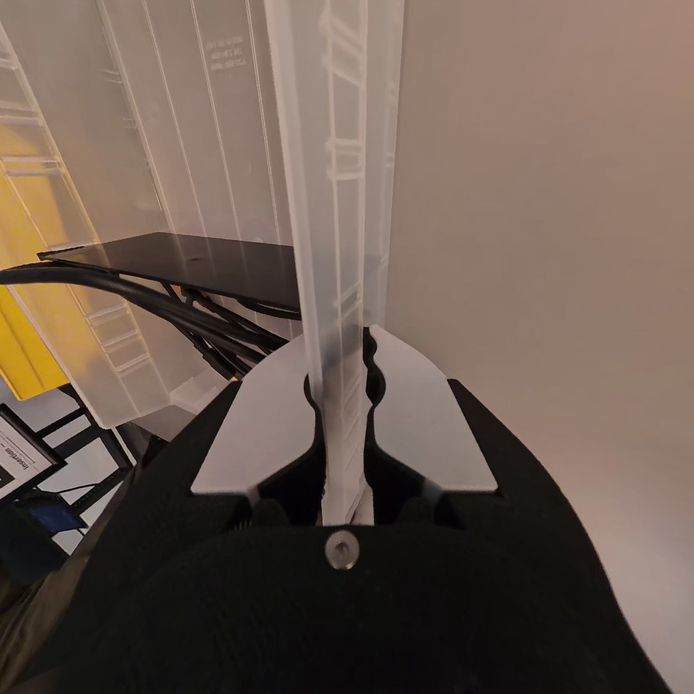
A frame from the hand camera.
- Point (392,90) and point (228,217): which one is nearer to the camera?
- point (392,90)
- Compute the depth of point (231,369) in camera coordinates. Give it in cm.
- 21.5 centimeters
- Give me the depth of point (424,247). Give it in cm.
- 15.4 centimeters
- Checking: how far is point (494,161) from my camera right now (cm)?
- 12.4 centimeters
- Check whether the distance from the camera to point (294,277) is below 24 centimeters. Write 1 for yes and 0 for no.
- 1
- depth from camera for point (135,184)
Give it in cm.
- 20.8 centimeters
